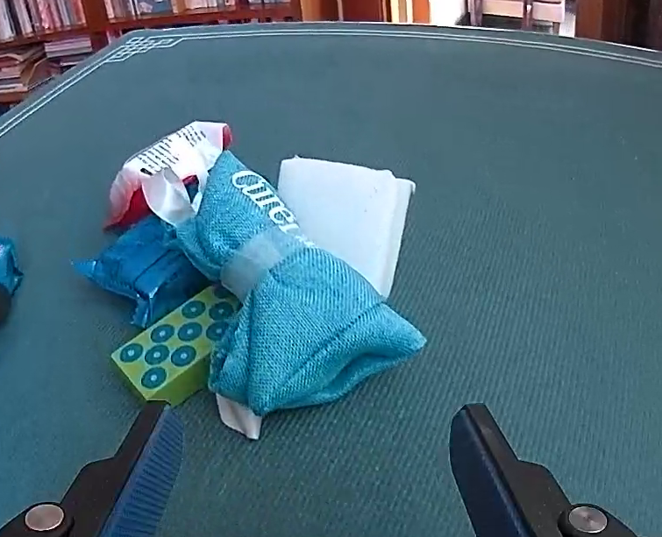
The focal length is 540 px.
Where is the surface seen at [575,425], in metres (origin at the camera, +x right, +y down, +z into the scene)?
(0.083, 0.053, 0.165)

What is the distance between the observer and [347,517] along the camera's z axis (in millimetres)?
152

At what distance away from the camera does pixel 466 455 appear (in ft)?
0.339

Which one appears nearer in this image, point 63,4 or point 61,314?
point 61,314

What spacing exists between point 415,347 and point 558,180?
6.07 inches

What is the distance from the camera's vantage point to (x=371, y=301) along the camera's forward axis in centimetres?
17.3

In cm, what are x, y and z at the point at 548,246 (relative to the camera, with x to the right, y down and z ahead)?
(9.9, -1.0, 23.3)

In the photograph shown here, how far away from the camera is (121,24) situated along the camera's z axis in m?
1.564

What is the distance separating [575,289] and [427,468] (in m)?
0.103

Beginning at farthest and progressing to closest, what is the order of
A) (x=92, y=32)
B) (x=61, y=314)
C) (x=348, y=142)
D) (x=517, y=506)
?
(x=92, y=32)
(x=348, y=142)
(x=61, y=314)
(x=517, y=506)

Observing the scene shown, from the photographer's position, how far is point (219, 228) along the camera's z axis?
181 mm

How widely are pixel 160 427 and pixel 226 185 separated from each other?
10.3 centimetres

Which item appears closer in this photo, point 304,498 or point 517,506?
point 517,506

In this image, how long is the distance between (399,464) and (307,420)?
1.42 inches

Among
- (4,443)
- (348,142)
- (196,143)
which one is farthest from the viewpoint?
(348,142)

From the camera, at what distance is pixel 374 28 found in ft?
1.596

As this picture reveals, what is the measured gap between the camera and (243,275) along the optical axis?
0.580 ft

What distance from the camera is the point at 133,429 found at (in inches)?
3.94

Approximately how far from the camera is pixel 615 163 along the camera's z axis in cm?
27.9

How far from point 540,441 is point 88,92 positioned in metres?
0.481

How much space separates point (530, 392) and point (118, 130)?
1.127 ft

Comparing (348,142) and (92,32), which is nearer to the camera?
(348,142)

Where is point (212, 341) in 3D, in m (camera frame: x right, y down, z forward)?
(-0.043, 0.027, 0.193)
